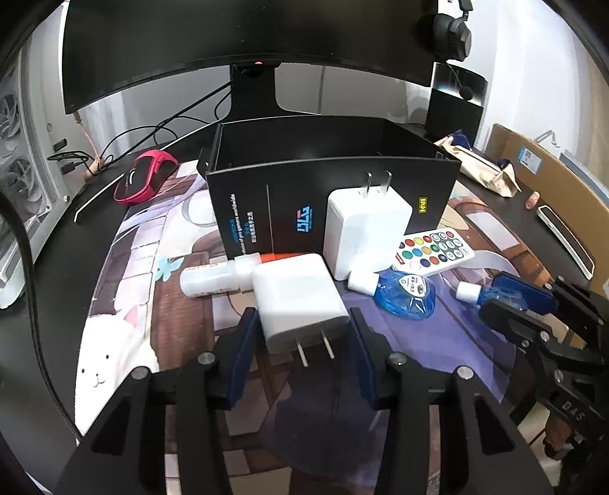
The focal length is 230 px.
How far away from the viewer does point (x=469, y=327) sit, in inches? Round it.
5

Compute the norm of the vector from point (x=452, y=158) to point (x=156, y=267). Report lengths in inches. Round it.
10

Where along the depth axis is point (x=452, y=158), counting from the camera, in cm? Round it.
14

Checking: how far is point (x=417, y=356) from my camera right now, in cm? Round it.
11

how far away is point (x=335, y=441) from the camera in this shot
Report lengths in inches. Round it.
3

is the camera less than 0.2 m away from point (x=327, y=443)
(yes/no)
Yes

